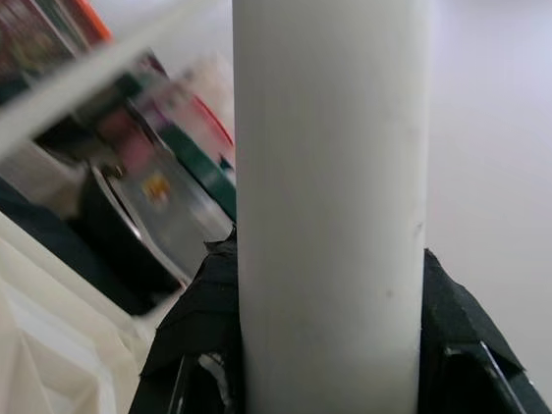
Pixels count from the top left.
camera-to-spot at [536, 48] distance (m) = 0.860
measured depth of the spot at [189, 74] (m) = 1.007
distant one of the spot at [152, 115], the spot at [385, 404] = spot at [152, 115]
camera depth of the spot at [83, 18] (m) = 0.639
the spot at [247, 336] z distance from camera (m) = 0.061
